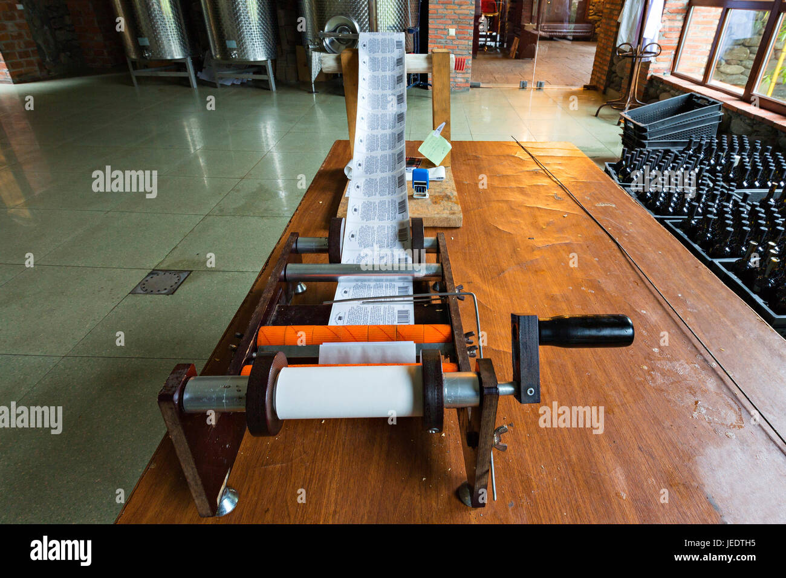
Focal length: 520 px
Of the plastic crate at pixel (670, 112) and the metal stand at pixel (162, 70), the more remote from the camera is the metal stand.
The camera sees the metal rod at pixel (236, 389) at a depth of 502 mm.
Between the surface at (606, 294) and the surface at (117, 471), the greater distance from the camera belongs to the surface at (117, 471).
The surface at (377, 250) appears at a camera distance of 979 mm.
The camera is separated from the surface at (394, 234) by 1022 mm.
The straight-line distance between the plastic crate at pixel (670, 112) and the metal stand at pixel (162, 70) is 4262 mm.
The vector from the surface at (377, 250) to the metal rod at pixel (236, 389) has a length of 521 mm.
